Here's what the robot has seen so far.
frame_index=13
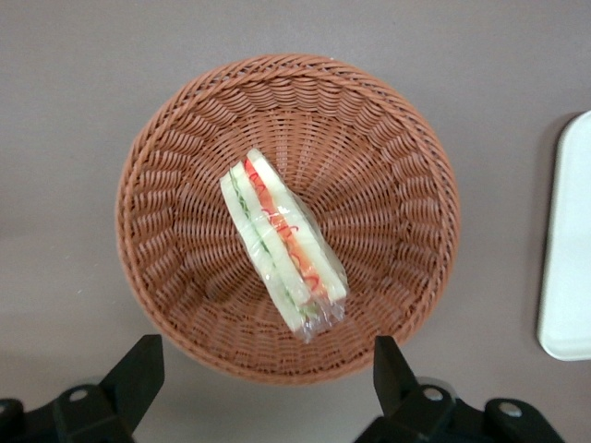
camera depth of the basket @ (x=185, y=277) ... 356 millimeters.
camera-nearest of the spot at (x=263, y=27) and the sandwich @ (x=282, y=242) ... The sandwich @ (x=282, y=242).
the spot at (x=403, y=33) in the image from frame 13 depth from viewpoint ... 317 millimeters.
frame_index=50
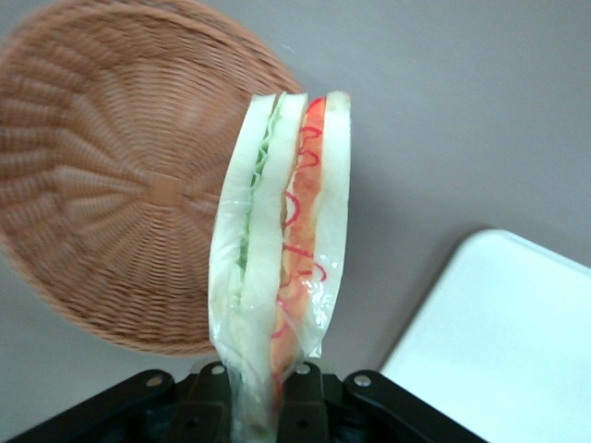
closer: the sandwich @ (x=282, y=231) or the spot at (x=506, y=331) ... The sandwich @ (x=282, y=231).
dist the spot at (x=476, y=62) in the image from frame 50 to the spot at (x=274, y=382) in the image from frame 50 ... 292 millimeters.
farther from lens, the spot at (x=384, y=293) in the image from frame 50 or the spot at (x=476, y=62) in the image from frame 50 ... The spot at (x=384, y=293) in the image from frame 50.
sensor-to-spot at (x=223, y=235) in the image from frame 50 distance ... 132 millimeters.
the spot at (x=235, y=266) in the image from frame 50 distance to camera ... 126 millimeters.
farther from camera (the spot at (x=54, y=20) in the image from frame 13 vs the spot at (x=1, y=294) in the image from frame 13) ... The spot at (x=1, y=294) in the image from frame 13.
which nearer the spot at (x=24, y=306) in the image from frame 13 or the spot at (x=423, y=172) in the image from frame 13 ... The spot at (x=423, y=172) in the image from frame 13.
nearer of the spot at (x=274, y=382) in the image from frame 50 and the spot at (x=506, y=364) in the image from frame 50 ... The spot at (x=274, y=382) in the image from frame 50.
